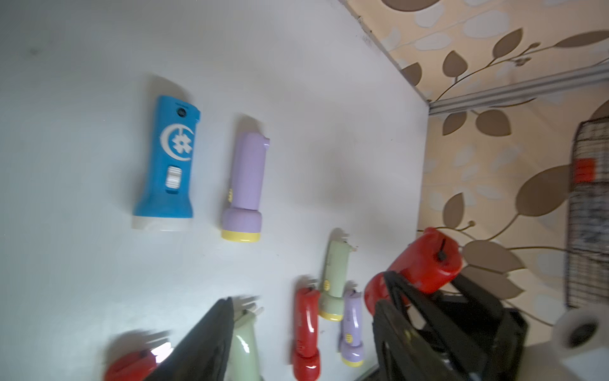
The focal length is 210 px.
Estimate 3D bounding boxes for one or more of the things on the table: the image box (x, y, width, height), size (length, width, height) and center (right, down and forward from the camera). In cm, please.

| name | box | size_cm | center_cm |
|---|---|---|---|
| blue flashlight | [132, 96, 68, 135] | [11.1, 4.0, 4.5] | [-12.7, -2.3, 20.2] |
| purple flashlight | [222, 132, 48, 110] | [11.6, 3.6, 4.3] | [-7.3, -0.5, 25.3] |

